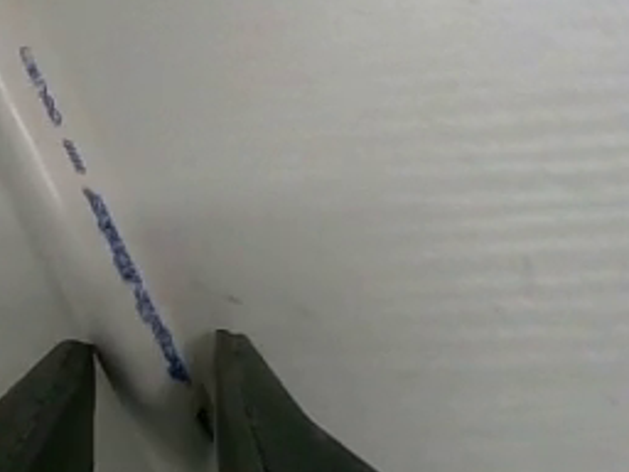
1. need distance the spot at column 3, row 256 to the spot at column 541, row 35
Use centimetres. Format: JSON
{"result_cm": 8.8}
2. Report the depth value at the spot at column 40, row 436. Use centimetres. Format: JSON
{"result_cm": 10.1}
3. What is the depth value of the spot at column 549, row 45? Use centimetres. Format: JSON
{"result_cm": 14.6}
4. Could you estimate how far the spot at column 541, row 35 is from the camera? Use centimetres. Format: JSON
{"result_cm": 14.6}
5. I'm checking: the spot at column 3, row 256 further than 7.3 centimetres from the camera? Format: JSON
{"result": true}
6. What is the depth value of the spot at column 468, row 352? Use centimetres. Format: JSON
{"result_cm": 15.3}
